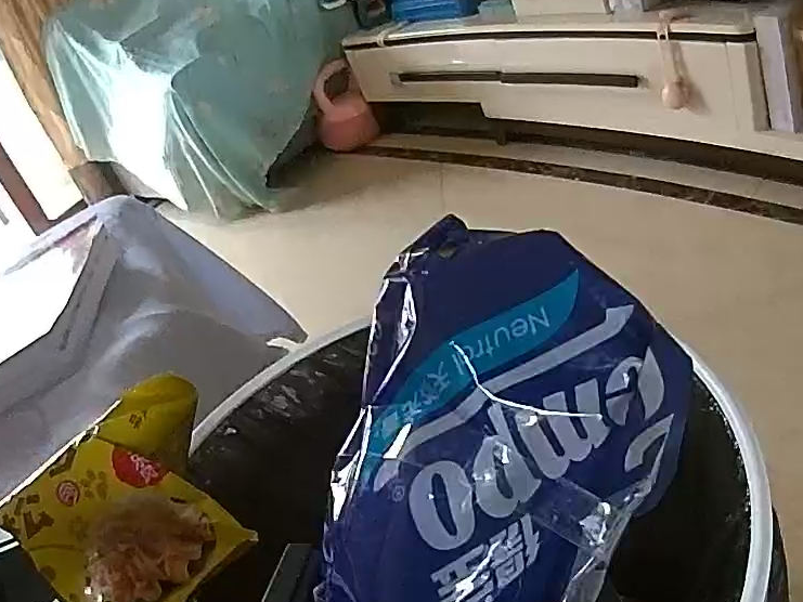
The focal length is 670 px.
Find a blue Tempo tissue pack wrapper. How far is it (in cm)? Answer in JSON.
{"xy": [520, 421], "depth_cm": 9.2}
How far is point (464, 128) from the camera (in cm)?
149.4
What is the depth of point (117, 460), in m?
0.140
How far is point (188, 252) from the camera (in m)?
0.575
